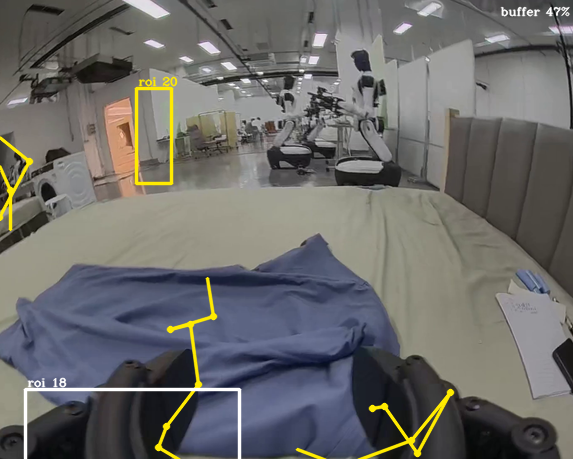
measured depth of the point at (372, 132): 2.29 metres.
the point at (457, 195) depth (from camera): 0.80 metres.
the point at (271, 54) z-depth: 6.77 metres.
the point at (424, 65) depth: 2.38 metres.
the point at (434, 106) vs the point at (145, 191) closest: The point at (434, 106).
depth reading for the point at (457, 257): 0.43 metres.
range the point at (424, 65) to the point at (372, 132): 1.56 metres.
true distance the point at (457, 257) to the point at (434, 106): 3.00 metres.
